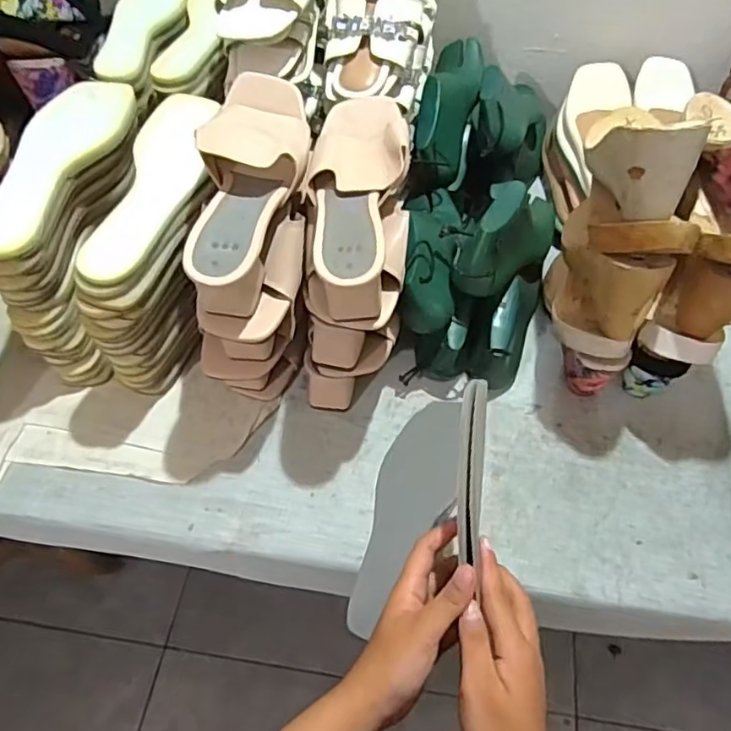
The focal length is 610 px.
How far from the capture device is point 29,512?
0.61 metres

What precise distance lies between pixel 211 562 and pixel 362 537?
0.478ft

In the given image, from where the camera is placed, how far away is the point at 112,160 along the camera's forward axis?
612 mm

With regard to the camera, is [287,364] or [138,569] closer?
[287,364]

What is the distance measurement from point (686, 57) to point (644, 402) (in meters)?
0.46

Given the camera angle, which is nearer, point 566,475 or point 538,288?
point 566,475

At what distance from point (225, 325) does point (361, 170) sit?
185mm

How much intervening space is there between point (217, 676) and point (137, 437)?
2.483 ft

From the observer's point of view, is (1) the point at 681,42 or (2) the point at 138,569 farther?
(2) the point at 138,569

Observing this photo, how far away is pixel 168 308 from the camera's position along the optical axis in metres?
0.61

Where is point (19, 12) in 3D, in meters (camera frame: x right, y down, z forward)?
(-0.393, -0.401, 0.689)

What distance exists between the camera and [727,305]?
523 mm

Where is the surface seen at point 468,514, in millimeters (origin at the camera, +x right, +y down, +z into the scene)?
(71, 101, 421)

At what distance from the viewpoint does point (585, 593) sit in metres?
0.57

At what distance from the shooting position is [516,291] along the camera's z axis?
0.66 m

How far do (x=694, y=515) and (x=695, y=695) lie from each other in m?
0.80

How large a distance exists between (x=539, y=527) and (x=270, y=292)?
34.7 centimetres

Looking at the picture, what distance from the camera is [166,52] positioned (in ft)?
2.32

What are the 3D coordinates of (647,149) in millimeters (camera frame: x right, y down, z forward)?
(213, -163, 448)

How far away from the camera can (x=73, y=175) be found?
0.57 m

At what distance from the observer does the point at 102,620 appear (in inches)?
49.93

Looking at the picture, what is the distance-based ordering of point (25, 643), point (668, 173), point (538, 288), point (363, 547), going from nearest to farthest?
point (668, 173)
point (363, 547)
point (538, 288)
point (25, 643)

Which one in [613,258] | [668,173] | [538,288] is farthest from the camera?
[538,288]
